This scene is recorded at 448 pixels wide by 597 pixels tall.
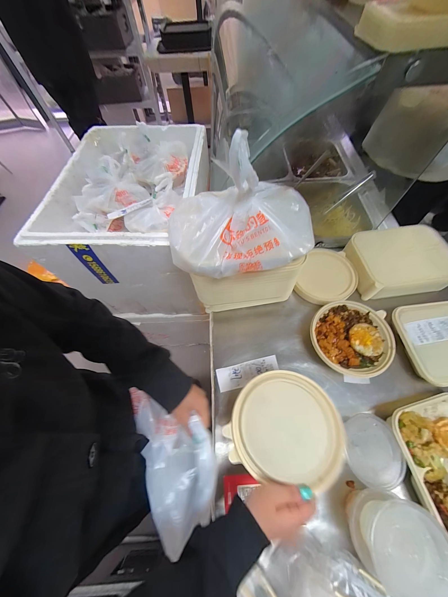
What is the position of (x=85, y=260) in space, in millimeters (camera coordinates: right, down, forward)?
(-368, -101, 552)

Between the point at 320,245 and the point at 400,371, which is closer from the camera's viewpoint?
the point at 400,371

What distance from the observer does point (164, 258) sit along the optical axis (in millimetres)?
539

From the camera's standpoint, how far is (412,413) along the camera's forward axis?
414 mm

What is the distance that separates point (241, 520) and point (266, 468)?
72 millimetres

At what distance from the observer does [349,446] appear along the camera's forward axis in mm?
390

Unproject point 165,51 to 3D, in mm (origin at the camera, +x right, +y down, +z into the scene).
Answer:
(-499, -2105, 1764)

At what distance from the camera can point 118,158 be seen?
2.268 feet

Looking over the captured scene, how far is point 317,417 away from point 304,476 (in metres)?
0.084

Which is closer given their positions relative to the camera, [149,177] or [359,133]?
[149,177]

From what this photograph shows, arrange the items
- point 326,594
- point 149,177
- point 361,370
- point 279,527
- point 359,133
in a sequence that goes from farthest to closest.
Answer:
point 359,133 → point 149,177 → point 361,370 → point 326,594 → point 279,527

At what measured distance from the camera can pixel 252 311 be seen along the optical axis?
0.594 metres

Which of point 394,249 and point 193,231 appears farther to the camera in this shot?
point 394,249

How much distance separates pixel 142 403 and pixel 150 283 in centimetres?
34.2

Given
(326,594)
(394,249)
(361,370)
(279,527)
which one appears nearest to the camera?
(279,527)

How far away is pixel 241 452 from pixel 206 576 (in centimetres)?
13.5

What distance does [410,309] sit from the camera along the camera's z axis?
20.68 inches

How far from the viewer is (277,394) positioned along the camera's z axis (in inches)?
15.01

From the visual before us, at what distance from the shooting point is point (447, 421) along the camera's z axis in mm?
409

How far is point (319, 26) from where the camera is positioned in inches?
26.49

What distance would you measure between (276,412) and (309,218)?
1.192 feet

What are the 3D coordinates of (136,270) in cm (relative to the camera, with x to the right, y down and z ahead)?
(-24.7, -8.0, 58.9)

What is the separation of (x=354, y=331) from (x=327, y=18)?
965 millimetres
